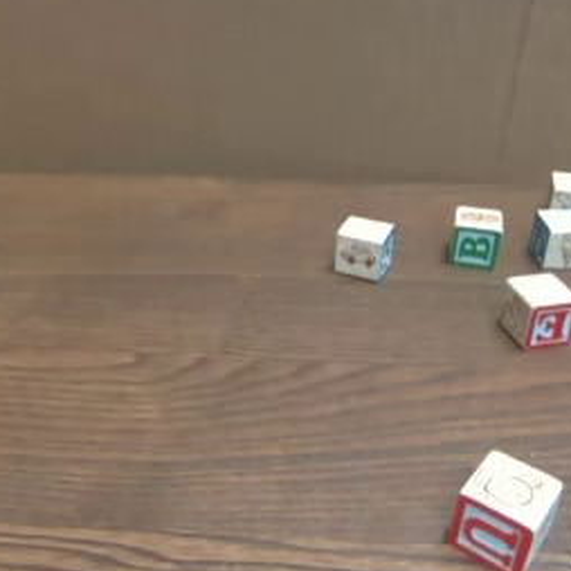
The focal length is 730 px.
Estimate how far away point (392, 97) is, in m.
0.590
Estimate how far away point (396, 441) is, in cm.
34.7
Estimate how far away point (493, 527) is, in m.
0.276
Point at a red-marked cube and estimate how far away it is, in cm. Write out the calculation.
Location: (506, 515)
Edge pixels: (479, 561), (527, 465)
Size in the image = sqrt((527 - 479)^2 + (561 - 465)^2) = 107 px
Physical size: about 4.2 cm
Depth = focal length * physical size / size in the image = 730 * 4.2 / 107 = 28.7 cm
